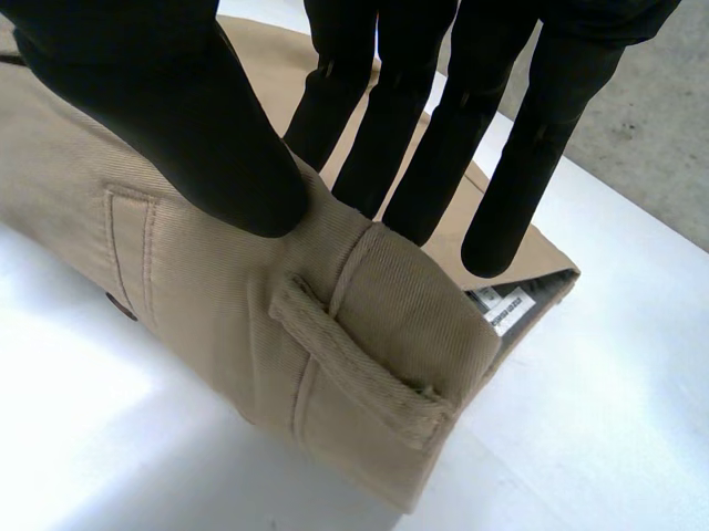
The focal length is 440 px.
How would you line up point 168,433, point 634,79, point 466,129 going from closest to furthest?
point 466,129 < point 168,433 < point 634,79

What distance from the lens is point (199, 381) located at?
0.598 ft

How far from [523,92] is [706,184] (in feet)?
0.886

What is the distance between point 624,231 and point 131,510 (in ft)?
1.799

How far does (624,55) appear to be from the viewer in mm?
566

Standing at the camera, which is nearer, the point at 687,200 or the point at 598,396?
the point at 598,396

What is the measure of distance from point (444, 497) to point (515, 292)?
0.158m

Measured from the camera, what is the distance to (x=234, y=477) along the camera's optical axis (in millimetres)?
162

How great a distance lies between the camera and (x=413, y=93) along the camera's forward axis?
0.130 meters

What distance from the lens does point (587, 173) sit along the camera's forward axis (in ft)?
2.076

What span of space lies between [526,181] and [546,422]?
17.0cm

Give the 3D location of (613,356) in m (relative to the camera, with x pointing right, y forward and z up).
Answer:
(0.186, 0.308, -0.068)

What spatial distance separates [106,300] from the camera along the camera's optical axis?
0.636 feet

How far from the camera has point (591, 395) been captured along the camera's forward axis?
0.880 ft

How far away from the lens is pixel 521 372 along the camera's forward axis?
260 millimetres

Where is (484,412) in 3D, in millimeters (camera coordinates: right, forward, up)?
(70, 227, -78)

